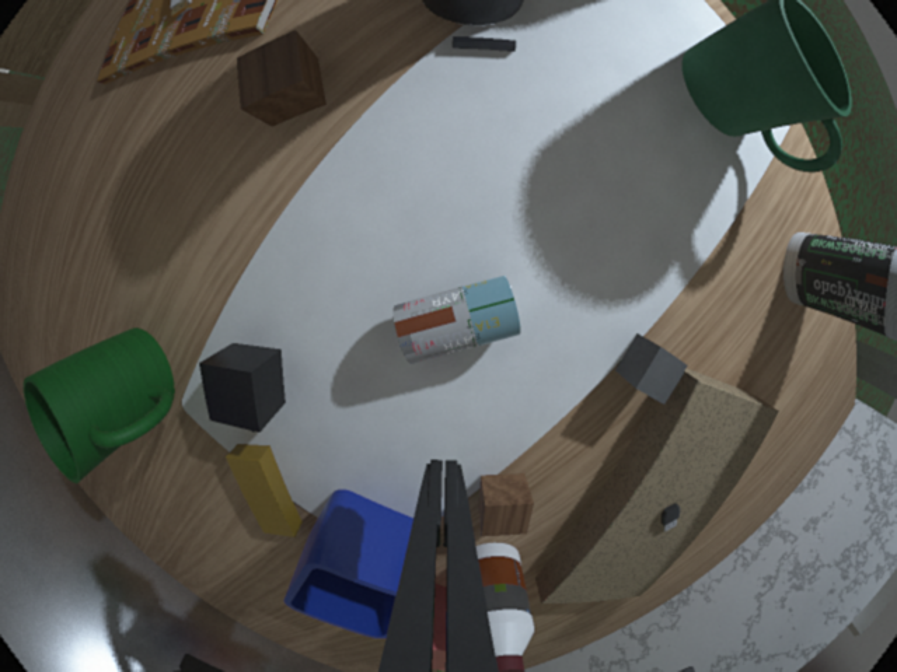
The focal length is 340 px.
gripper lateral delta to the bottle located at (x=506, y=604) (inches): 1.8 to the right
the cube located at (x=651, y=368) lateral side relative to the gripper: right
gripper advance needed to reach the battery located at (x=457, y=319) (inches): 1.1
